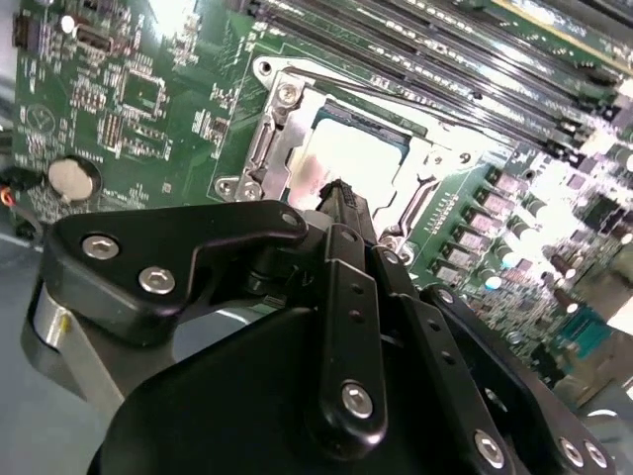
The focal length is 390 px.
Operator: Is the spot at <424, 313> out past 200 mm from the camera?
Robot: No.
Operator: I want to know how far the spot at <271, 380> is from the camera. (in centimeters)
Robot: Looks like 7 cm.
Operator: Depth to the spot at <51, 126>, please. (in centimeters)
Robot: It's 17 cm away.
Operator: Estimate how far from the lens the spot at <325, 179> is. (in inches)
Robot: The spot at <325, 179> sits about 7 in away.
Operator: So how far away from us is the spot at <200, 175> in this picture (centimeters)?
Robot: Its depth is about 18 cm.
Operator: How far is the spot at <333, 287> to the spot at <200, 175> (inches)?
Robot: Best guess: 5 in.
